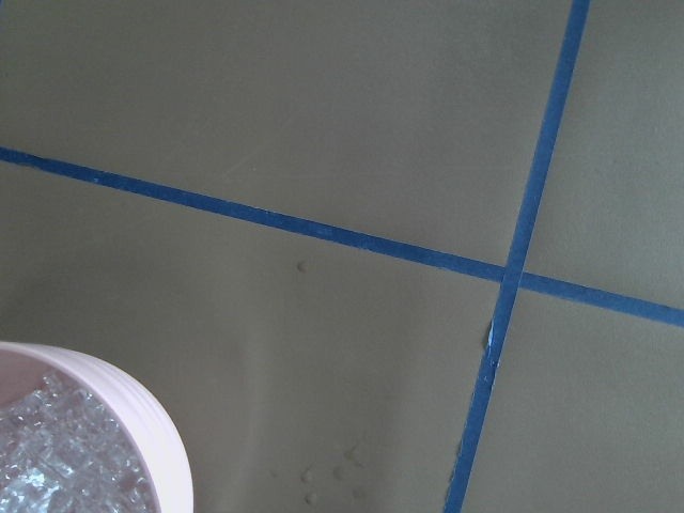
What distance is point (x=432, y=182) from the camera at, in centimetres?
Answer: 31.3 centimetres.
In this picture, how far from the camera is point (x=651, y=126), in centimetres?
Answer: 29.5 centimetres.
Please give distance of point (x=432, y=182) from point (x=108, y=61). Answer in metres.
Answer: 0.243 metres.
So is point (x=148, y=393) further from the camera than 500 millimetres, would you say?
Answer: No.
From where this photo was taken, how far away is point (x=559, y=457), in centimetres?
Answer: 29.7 centimetres.
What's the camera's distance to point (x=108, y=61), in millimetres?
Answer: 350 millimetres.
